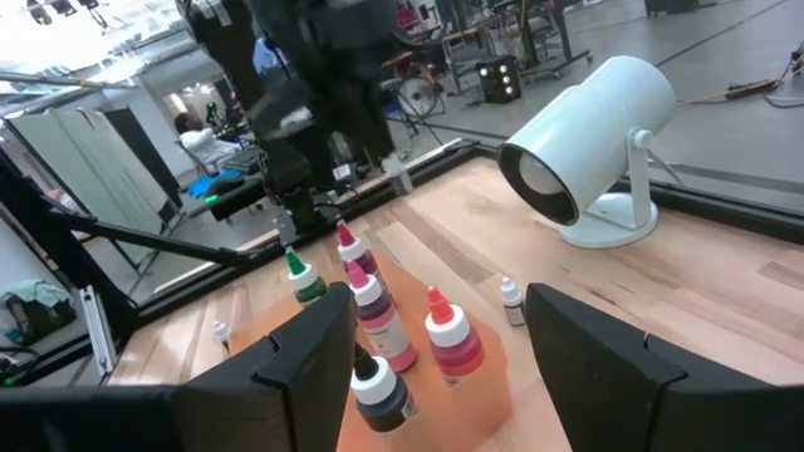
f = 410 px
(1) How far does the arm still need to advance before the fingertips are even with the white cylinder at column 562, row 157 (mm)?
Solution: About 273 mm.
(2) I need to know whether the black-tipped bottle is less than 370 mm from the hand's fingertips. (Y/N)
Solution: Y.
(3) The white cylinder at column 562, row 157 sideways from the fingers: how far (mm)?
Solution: Right: 133 mm.
